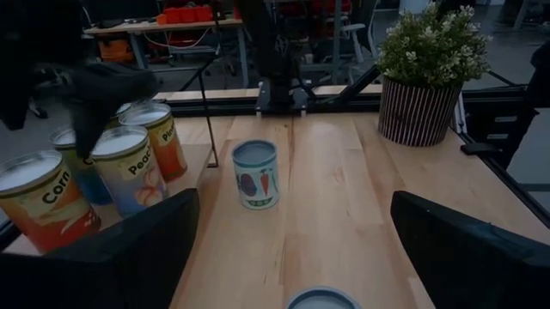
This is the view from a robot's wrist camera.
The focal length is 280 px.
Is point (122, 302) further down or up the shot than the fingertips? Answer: down
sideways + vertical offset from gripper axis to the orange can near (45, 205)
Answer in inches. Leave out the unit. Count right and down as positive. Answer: -9.8, 3.5
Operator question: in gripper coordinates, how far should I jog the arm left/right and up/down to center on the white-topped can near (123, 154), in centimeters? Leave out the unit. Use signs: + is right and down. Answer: -18.0, 4.5
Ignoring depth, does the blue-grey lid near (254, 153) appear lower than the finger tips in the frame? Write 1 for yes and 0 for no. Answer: 0
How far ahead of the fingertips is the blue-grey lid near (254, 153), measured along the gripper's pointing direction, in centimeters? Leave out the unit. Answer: 28.2
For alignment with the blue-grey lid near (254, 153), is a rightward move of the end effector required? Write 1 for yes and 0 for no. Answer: 0
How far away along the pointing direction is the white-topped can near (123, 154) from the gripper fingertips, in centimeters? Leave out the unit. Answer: 19.0
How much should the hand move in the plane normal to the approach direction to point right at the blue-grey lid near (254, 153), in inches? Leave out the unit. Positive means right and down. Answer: -1.7, 3.0
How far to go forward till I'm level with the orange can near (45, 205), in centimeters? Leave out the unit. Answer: 15.1
